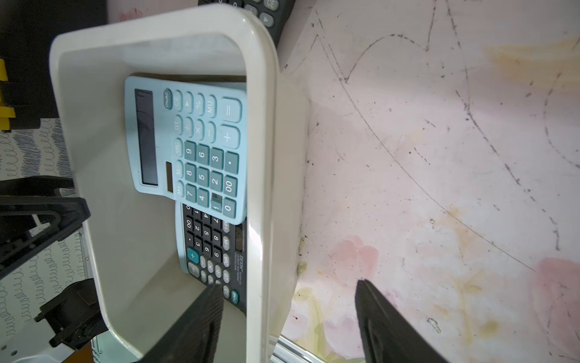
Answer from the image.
[request] The spot at pixel 124,334 and the spot at pixel 395,323: which one is nearer to the camera?
[reply] The spot at pixel 395,323.
[request] quick q: the spot at pixel 331,292 farther from cam than the spot at pixel 409,259? Yes or no?
[reply] Yes.
[request] how much farther is the spot at pixel 51,144 compared to the spot at pixel 267,293
Give it in cm. Roughly is fine.
[reply] About 35 cm.
